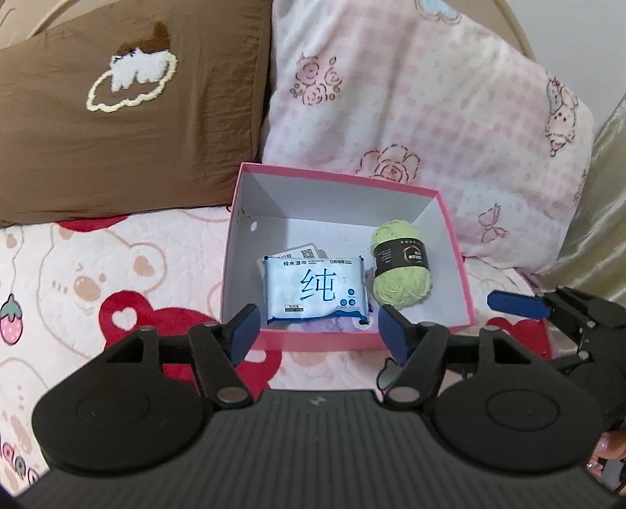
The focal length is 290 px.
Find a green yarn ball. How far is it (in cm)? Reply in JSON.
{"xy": [401, 274], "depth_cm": 36.3}
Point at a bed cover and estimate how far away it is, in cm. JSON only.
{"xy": [78, 282], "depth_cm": 30.8}
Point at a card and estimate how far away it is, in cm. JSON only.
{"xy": [301, 251], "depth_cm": 38.7}
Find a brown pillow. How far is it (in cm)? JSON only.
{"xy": [117, 110], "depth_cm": 30.0}
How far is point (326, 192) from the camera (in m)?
0.40
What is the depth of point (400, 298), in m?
0.37
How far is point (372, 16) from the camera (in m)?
0.28
